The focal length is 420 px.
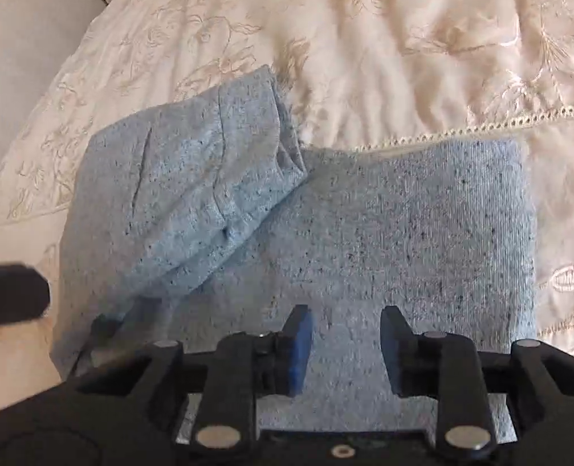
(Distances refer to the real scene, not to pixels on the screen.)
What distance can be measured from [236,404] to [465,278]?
5.40 inches

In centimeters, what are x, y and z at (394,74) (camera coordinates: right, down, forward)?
(7.1, -10.7, 26.7)

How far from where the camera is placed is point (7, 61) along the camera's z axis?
122.9 cm

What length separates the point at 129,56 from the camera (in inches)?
20.80

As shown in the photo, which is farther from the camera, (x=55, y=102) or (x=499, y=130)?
(x=55, y=102)

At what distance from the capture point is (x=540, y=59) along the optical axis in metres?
0.211

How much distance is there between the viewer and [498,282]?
167 mm

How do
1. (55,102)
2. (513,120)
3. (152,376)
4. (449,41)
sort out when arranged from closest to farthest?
(152,376), (513,120), (449,41), (55,102)

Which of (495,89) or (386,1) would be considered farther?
(386,1)

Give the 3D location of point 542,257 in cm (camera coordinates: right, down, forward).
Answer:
(12.1, 1.2, 17.6)

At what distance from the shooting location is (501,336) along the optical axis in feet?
0.505

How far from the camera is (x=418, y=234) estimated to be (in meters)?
0.195

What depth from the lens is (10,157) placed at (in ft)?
2.279

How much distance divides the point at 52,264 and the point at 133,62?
0.911 ft

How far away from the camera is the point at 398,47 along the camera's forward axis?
275 millimetres

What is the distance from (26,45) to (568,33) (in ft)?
5.606

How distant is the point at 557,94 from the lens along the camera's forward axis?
19.7cm

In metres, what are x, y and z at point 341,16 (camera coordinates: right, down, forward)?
(0.041, -0.180, 0.321)

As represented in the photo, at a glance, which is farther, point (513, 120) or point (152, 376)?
point (513, 120)

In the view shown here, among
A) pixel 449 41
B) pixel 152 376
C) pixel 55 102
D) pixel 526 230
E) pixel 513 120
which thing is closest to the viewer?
pixel 152 376

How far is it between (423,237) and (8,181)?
72.6 centimetres

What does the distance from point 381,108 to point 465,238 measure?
119mm

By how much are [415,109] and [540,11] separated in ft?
0.391
